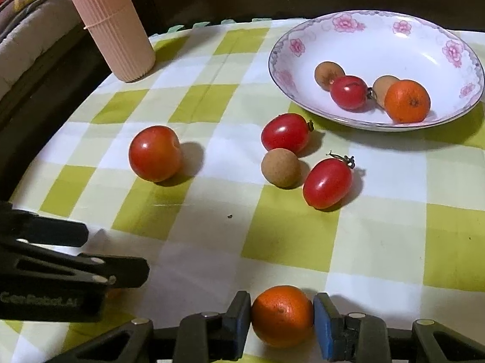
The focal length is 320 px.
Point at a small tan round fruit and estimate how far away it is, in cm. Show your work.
Position in the image: (281, 167)
Edges: (274, 186), (291, 152)
Span in the image = √((291 − 274)² + (186 − 152)²) = 38 px
Physical span ≈ 2.6 cm
Depth = focal length × physical span ÷ span in the image = 320 × 2.6 ÷ 38 = 21.9 cm
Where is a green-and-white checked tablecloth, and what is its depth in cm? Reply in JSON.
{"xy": [384, 237], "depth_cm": 18.8}
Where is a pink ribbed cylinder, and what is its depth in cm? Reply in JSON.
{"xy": [108, 12], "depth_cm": 24.0}
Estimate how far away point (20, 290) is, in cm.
8.4
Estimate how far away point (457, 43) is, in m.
0.222
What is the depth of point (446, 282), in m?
0.166
